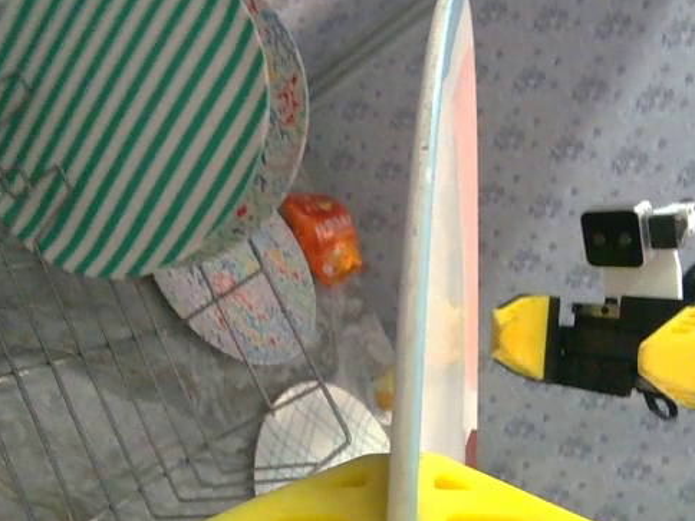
Prompt: How far is the spot at pixel (550, 157) from where the picture was taken in metres?
Response: 0.802 meters.

Prompt: How far is the spot at pixel (33, 62) from where the picture was taken in metres?
Response: 0.454 meters.

Prompt: How far is the spot at pixel (224, 487) from where the picture was taken in metres?
Response: 0.511 meters.

Prompt: How far is the spot at pixel (427, 485) from where the picture was taken in metres?
Response: 0.077 meters.

